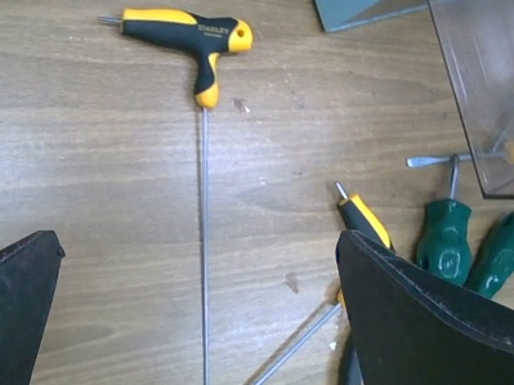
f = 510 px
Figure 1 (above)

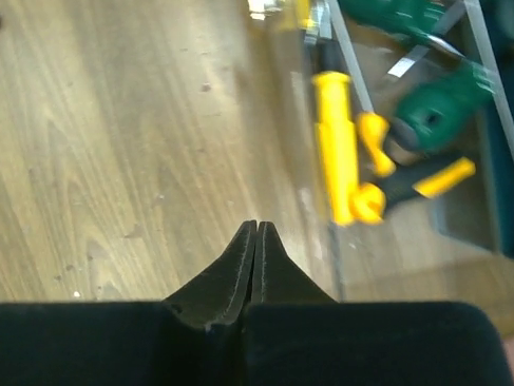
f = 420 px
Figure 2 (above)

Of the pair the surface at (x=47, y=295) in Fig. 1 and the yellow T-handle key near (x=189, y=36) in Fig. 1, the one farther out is the yellow T-handle key near (x=189, y=36) in Fig. 1.
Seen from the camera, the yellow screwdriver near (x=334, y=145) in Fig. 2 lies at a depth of 21.7 centimeters.
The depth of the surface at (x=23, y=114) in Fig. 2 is 30.0 centimeters.
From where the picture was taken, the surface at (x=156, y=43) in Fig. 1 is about 28.3 centimeters away.
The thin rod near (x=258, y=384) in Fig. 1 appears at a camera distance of 30.4 centimeters.
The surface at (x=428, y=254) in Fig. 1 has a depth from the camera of 34.7 centimeters.
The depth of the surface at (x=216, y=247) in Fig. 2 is 32.1 centimeters.
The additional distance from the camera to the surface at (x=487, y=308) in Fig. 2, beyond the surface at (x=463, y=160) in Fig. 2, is 11.9 centimeters.
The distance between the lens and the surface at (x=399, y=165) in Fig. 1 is 36.5 centimeters.
